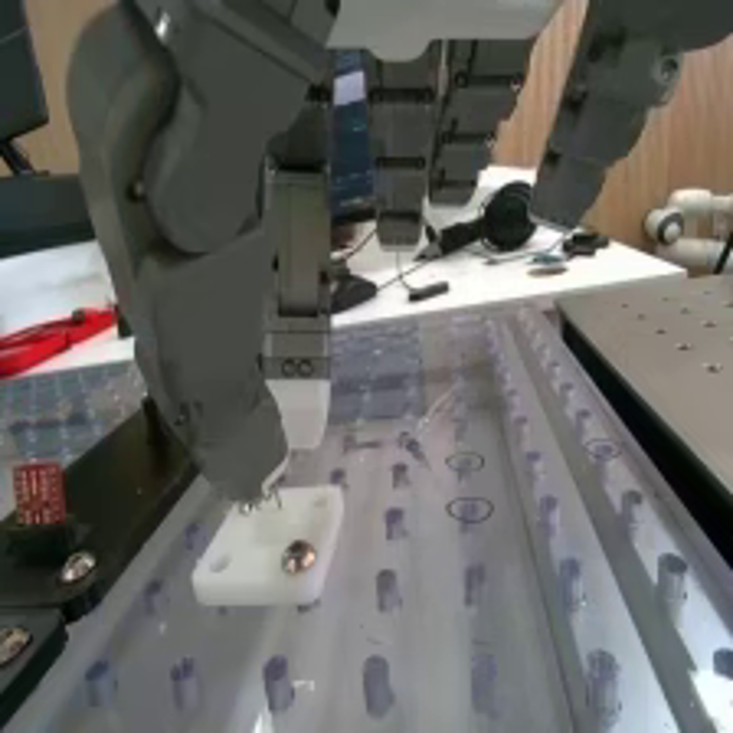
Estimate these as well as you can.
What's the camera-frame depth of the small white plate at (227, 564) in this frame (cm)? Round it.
13
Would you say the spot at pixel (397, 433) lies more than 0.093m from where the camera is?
yes
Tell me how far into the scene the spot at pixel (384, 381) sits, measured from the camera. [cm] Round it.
25
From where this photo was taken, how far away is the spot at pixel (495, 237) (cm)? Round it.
86
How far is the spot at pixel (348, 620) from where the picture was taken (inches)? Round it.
5
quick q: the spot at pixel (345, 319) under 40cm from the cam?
no
